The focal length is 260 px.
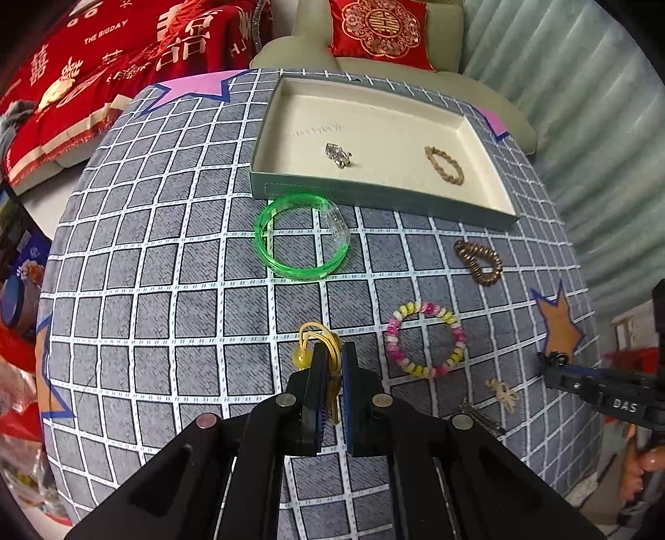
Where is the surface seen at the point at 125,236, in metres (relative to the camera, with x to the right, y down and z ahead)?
(-0.195, -0.044, 0.176)

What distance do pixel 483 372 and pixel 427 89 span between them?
1.700 feet

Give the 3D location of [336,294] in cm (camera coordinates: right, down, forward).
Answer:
(0.1, 0.8, 19.5)

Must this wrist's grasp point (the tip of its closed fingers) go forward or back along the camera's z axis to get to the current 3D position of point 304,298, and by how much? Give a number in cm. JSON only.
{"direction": "forward", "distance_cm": 5.8}

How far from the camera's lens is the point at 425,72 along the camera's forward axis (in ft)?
2.191

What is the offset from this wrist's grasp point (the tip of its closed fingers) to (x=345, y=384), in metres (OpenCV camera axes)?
(0.004, 0.002, -0.042)

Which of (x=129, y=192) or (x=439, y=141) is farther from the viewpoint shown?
(x=439, y=141)

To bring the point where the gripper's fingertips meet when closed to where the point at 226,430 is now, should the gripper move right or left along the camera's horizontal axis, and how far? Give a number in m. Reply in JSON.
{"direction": "left", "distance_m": 0.033}

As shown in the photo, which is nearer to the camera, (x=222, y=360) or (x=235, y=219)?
(x=222, y=360)

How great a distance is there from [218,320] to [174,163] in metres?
0.185

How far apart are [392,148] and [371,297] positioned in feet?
0.621

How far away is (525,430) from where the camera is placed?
180 millimetres

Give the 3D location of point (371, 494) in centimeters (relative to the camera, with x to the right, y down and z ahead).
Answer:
(2.7, 15.9, 14.4)

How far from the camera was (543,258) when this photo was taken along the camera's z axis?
274mm

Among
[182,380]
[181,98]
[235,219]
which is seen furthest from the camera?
[181,98]

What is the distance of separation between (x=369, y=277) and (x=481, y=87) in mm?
1106

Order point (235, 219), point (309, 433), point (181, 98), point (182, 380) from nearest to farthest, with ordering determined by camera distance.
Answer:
point (309, 433) → point (182, 380) → point (235, 219) → point (181, 98)

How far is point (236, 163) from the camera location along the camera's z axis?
0.742 feet

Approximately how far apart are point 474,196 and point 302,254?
0.747 feet

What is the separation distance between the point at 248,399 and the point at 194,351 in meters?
0.052

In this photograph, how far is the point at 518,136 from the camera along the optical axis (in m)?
0.598

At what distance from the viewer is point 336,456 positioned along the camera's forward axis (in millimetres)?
152

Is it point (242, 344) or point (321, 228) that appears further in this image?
point (321, 228)

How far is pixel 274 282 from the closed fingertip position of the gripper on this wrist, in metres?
0.083

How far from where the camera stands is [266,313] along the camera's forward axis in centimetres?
18.1

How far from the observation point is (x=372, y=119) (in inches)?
11.40

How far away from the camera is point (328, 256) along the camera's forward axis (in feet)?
0.678
